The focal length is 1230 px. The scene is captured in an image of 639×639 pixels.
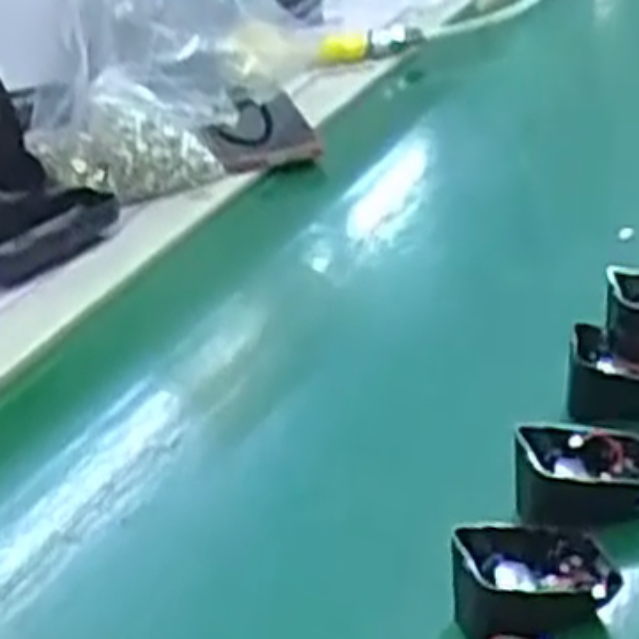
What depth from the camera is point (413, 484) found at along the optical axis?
155.6 centimetres

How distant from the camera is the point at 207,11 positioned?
903 millimetres

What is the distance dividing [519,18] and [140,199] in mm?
528

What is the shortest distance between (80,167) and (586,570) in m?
0.53

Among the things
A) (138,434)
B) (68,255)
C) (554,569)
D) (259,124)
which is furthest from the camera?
(259,124)

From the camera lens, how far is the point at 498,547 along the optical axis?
51.8 centimetres

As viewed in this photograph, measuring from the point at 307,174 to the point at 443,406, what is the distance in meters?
0.62

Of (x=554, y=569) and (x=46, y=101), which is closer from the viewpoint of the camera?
(x=554, y=569)

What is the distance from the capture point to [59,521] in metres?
0.61

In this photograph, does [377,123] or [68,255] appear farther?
[377,123]

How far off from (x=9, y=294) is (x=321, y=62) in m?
0.47

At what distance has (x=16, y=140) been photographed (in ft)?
3.04

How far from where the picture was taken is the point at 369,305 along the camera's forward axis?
1400 mm

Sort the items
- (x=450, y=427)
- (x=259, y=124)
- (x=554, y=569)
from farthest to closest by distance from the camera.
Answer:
(x=450, y=427) → (x=259, y=124) → (x=554, y=569)

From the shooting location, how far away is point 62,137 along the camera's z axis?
0.94 m

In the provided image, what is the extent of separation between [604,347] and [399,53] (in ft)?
1.86

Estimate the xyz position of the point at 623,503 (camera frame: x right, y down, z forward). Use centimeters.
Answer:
(14.4, 8.7, 57.3)

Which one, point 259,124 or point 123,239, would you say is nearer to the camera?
point 123,239

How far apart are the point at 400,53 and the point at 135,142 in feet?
1.12

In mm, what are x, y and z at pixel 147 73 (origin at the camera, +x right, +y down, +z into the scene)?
(-123, -176, 913)

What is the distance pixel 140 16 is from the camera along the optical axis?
917 mm

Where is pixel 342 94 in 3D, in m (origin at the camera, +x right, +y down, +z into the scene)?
(0.022, -0.208, 1.178)

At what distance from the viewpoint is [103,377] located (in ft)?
2.87
